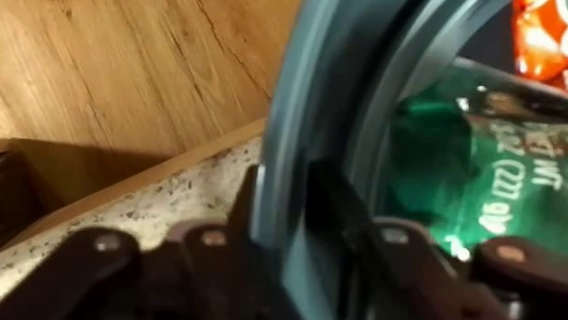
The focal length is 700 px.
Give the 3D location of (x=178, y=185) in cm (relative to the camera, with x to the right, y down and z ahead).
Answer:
(-3.9, 0.9, 25.6)

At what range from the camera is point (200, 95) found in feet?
3.558

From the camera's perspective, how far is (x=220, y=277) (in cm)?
11.0

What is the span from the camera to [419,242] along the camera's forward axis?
13.5 cm

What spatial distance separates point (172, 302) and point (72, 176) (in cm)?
100.8

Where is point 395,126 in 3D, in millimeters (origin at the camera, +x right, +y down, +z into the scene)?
(27, -9, 181)

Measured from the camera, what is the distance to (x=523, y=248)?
0.440 feet

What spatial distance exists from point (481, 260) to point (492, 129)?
51 mm

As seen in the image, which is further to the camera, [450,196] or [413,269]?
[450,196]

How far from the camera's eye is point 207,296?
4.10 inches

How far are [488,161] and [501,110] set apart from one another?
13mm

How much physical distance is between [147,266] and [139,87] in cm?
98.0

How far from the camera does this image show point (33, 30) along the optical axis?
104.6 cm

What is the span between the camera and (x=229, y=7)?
1088 mm

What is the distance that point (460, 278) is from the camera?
0.124m

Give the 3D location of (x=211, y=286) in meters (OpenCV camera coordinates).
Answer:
(-0.011, 0.019, 0.108)

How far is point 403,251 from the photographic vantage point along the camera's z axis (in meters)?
0.132

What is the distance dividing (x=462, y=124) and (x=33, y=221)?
872 millimetres

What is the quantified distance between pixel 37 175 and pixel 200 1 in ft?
1.233

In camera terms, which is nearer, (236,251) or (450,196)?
(236,251)
